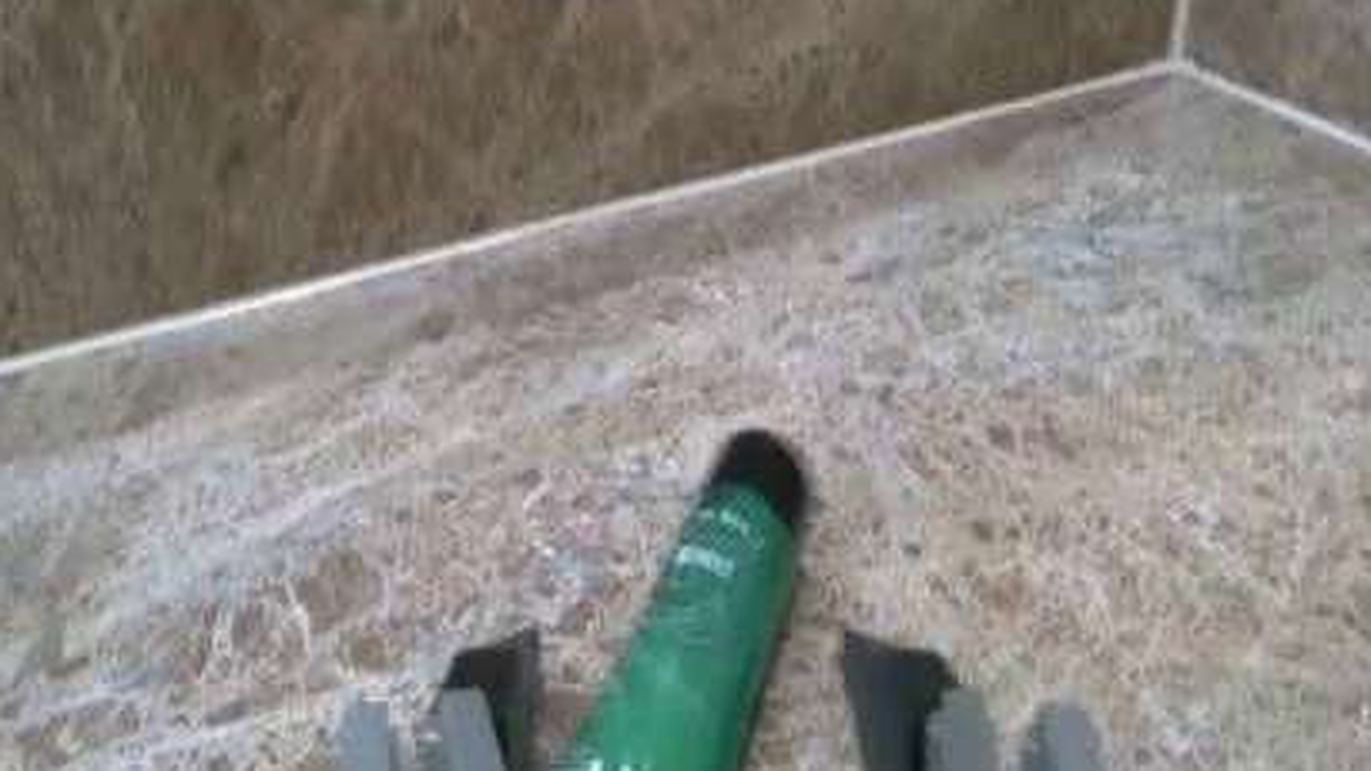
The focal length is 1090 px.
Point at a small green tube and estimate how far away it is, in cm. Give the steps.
Pixel: (665, 735)
Opposite edges: (647, 610), (765, 672)
Span in the image = √((765 - 647)² + (672 - 610)²) = 133 px
True span ≈ 2.5 cm
Depth = focal length × true span / span in the image = 1090 × 2.5 / 133 = 20.5 cm
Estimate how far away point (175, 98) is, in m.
0.330
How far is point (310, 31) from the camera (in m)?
0.340
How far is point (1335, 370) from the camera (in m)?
0.302
